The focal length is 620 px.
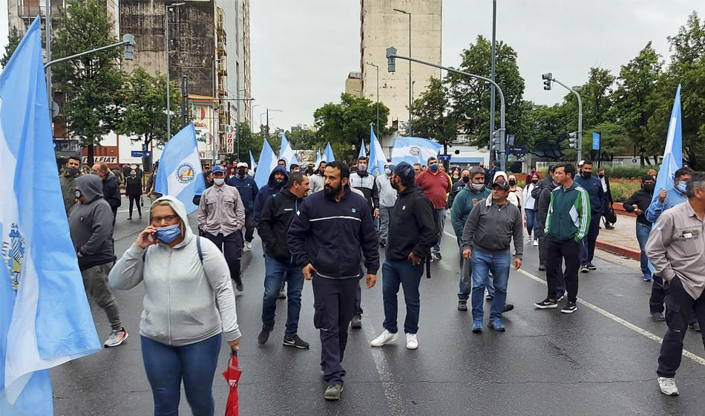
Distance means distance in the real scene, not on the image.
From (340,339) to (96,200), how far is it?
2.97 m

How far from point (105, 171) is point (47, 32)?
51.4 feet

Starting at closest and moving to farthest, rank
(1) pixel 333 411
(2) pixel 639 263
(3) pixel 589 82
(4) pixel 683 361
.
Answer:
(1) pixel 333 411, (4) pixel 683 361, (2) pixel 639 263, (3) pixel 589 82

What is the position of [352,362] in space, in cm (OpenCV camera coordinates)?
(0, 143, 579)

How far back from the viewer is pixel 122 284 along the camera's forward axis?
3734 mm

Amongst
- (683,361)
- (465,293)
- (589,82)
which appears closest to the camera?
(683,361)

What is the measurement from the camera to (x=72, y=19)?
3400 cm

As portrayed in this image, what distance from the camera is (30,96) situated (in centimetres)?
323

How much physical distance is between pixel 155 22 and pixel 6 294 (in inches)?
2919

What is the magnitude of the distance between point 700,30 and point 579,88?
869 inches

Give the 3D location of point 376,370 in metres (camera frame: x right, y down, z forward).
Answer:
(0.21, 1.44, 5.55)

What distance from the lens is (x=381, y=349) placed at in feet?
20.4

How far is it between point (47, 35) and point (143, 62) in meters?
48.6

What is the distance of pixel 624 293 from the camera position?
9.16 meters

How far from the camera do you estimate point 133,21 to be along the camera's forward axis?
231 feet

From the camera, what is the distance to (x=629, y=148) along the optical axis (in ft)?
218

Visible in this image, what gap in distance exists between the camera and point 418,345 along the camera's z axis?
6363 millimetres

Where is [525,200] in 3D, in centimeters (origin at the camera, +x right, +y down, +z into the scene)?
(409, -18, 1472)

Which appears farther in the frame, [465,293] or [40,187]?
[465,293]

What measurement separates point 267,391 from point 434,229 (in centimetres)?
217

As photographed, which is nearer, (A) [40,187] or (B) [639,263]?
(A) [40,187]

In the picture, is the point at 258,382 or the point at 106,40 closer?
the point at 258,382

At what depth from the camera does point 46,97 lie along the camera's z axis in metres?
3.34
